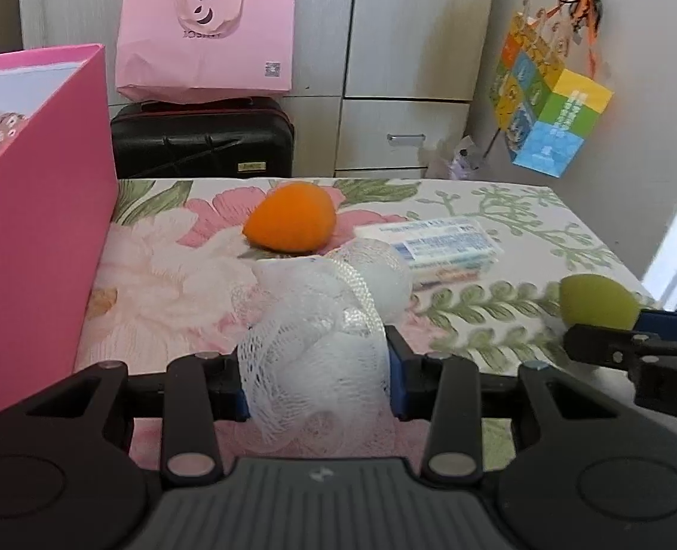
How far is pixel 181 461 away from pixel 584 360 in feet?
0.608

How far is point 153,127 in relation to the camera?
69.1 cm

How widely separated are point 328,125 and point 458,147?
33.3cm

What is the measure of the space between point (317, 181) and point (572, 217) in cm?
22.7

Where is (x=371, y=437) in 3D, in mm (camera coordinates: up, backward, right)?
(-48, -125, 10)

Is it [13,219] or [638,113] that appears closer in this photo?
[13,219]

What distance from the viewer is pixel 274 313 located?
5.20 inches

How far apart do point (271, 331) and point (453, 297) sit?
15.1 centimetres

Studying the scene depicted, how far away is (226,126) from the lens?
0.720 metres

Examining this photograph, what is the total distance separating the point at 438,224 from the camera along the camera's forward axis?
0.267 meters

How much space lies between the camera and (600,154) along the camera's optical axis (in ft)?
2.114

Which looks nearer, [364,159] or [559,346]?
[559,346]

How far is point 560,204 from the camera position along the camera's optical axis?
376mm

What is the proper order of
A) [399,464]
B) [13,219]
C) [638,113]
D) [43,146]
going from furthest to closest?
1. [638,113]
2. [43,146]
3. [13,219]
4. [399,464]

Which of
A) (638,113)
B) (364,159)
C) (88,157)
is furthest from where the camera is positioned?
(364,159)

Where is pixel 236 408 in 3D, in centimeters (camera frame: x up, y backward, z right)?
(-3.3, -10.4, -2.4)

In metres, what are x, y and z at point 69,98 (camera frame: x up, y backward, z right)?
(0.079, -0.166, -0.124)

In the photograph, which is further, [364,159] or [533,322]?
[364,159]

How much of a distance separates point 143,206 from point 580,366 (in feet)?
0.957

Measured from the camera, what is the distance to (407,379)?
114 mm

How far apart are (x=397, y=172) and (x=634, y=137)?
25.60 inches

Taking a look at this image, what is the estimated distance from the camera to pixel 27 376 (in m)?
0.124

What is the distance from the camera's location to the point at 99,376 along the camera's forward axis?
0.088 m
